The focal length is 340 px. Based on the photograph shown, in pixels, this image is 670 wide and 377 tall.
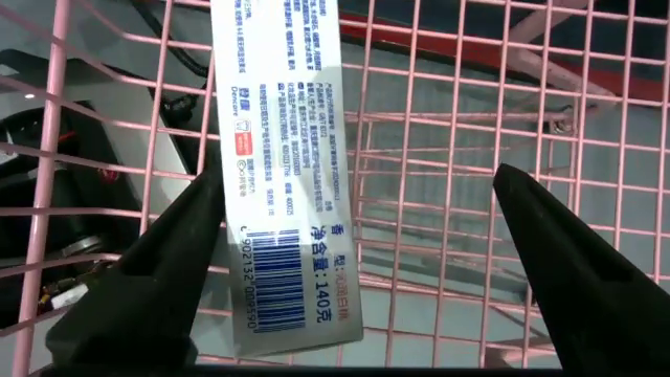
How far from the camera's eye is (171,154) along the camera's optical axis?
565 mm

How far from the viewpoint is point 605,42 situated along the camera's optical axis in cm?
67.2

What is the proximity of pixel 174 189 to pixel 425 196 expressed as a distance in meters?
0.516

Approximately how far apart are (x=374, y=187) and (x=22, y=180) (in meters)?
0.656

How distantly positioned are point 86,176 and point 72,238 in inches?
5.58

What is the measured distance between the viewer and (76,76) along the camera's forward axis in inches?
23.12

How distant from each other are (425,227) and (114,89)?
658 millimetres

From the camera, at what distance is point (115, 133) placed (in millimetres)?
583

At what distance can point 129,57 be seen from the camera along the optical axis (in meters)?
0.757

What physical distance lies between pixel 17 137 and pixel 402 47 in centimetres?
75.9

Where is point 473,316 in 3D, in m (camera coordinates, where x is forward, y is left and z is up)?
(0.771, -0.331, -0.283)

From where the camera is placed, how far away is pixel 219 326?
29.98 inches

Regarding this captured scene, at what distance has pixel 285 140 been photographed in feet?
0.376

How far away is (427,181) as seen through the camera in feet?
2.542

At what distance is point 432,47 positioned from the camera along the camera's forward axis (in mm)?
725

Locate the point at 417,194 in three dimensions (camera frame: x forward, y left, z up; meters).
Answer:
(0.777, -0.203, -0.008)

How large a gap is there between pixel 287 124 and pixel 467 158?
0.737m

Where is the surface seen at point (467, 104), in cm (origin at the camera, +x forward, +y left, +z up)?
(78.4, -32.2, 19.9)
